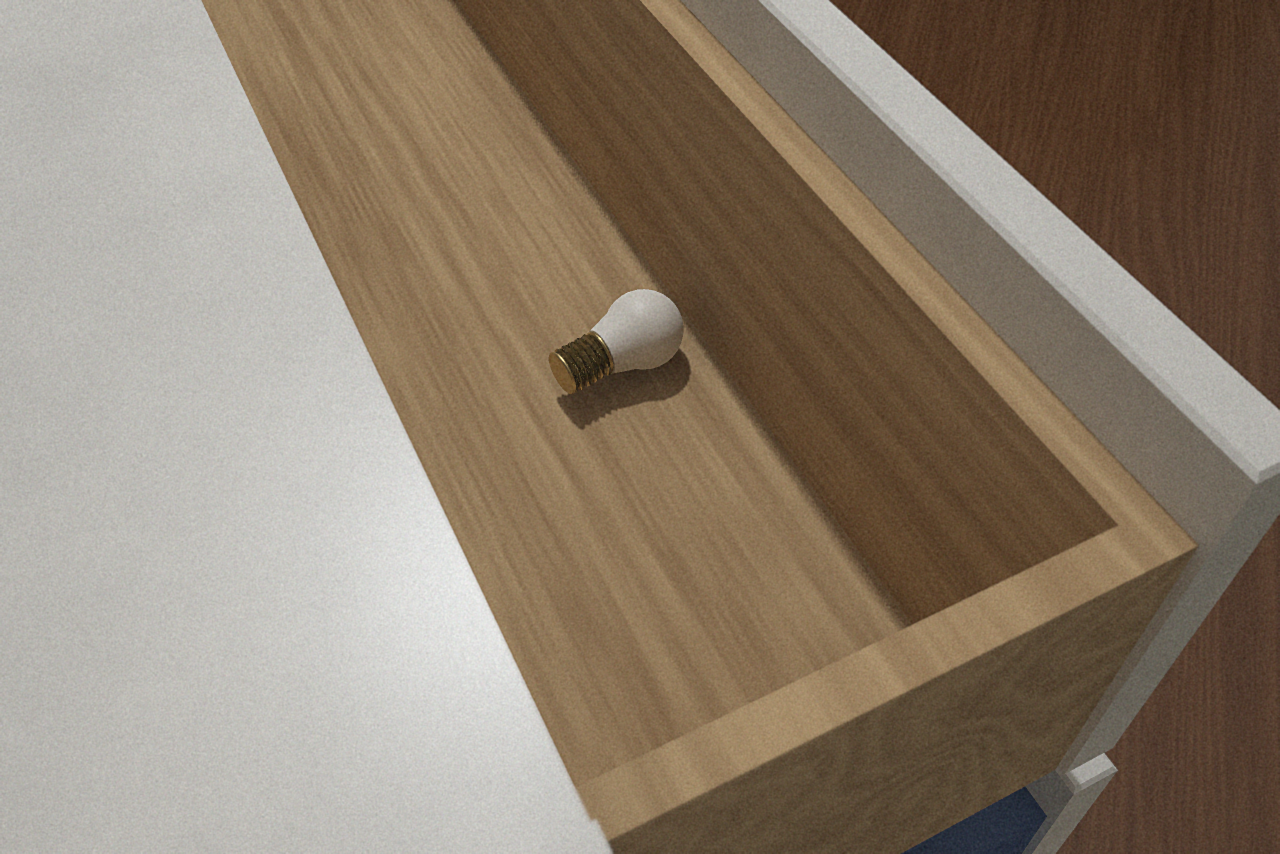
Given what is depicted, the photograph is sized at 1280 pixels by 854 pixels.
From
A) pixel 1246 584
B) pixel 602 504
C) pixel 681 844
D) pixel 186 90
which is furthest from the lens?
pixel 1246 584

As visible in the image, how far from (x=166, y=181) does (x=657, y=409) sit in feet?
0.477

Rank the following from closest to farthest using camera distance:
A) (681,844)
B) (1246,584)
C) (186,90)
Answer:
(681,844) < (186,90) < (1246,584)

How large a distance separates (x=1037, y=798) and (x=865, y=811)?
9.6 centimetres

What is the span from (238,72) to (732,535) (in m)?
0.239

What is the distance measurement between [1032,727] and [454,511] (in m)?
0.136

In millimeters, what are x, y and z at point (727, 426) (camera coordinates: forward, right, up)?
(287, 21, 0)

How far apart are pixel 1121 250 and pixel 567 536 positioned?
90.6 centimetres

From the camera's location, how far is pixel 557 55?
330 millimetres

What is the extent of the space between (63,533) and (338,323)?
0.041 metres

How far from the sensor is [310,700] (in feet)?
0.385

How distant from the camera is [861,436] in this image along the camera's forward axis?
0.241 m

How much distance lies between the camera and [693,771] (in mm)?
150

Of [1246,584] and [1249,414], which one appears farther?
[1246,584]

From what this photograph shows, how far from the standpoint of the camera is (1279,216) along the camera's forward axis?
3.478ft

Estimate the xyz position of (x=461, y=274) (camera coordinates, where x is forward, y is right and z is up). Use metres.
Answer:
(0.323, -0.049, 0.042)

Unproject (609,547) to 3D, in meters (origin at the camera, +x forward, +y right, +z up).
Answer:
(0.266, -0.007, -0.027)

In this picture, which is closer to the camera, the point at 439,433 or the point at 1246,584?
the point at 439,433

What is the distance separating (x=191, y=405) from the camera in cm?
14.2

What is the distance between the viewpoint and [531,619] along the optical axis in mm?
255

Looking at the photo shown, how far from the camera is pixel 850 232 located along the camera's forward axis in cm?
21.4

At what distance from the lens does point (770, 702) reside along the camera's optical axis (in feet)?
0.512

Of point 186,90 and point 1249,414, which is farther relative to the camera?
point 186,90
